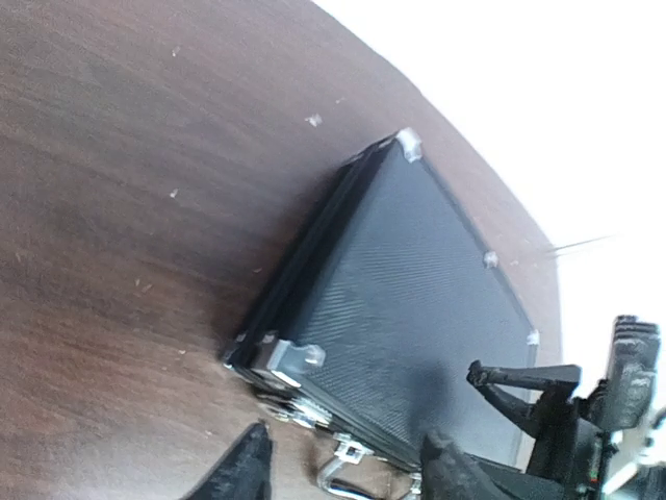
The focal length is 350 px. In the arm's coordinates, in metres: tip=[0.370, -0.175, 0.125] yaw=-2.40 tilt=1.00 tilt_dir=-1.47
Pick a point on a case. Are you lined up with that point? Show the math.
Case: pixel (416, 292)
Going straight down, the gripper lands at: (204, 402)
Offset right in the picture ≈ 0.112 m
Offset up in the picture ≈ 0.072 m
Picture right, in the arm's axes = (cos(yaw), sin(yaw)) = (cos(-2.40), sin(-2.40)) = (-0.737, -0.675)
Picture up, in the arm's axes = (-sin(yaw), cos(yaw)) = (0.675, -0.737)
Move = offset right × picture right + offset up × picture up = 0.112 × (-0.737, -0.675) + 0.072 × (0.675, -0.737) = (-0.034, -0.129) m
New position = tip + move = (0.370, -0.175) + (-0.034, -0.129) = (0.336, -0.304) m
Length of the move = √((-0.034)² + (-0.129)²) = 0.133 m
Lined up (within 0.02 m)? 0.133 ≥ 0.02, so no
